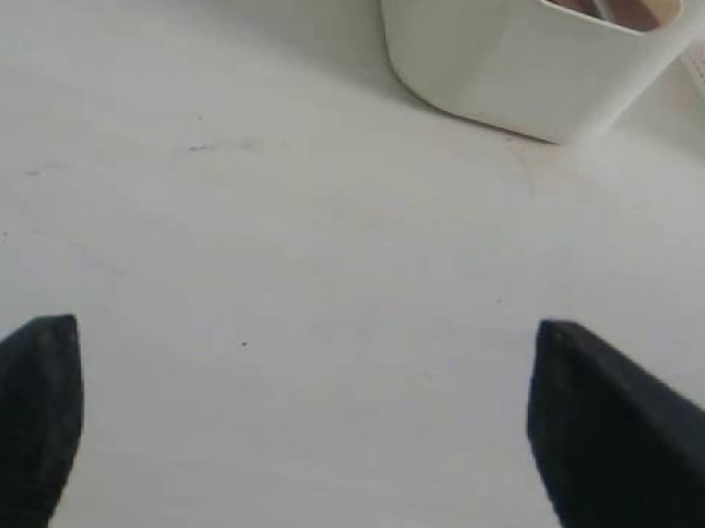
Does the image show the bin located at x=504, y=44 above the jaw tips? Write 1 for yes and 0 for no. 1
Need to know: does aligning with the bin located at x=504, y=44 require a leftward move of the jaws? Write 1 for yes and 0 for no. 0
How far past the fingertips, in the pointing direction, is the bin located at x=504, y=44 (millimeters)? 308
